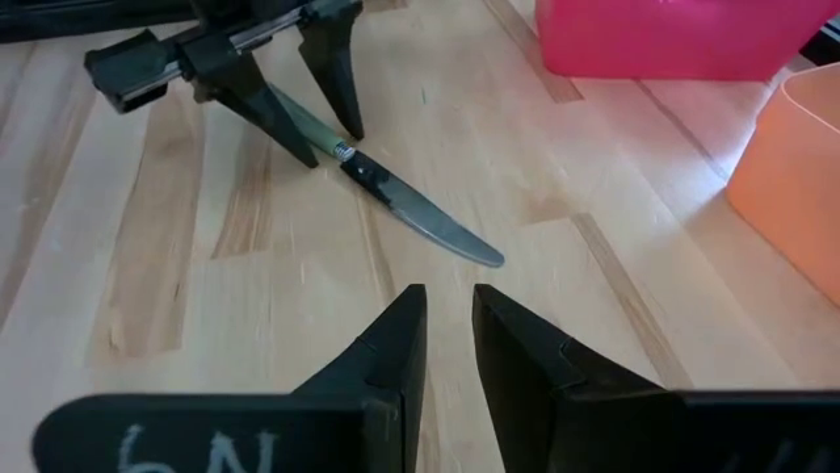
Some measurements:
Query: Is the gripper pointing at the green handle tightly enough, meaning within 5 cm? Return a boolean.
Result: false
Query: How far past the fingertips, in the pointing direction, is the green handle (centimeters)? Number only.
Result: 18
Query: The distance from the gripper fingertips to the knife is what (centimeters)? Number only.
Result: 14
